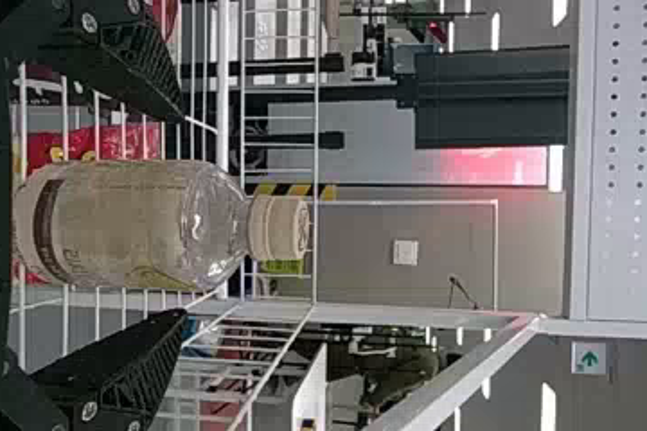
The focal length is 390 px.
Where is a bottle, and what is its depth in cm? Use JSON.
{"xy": [132, 223], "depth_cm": 16.2}
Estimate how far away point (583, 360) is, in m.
2.76
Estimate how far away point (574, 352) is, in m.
2.82
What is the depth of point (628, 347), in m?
2.52
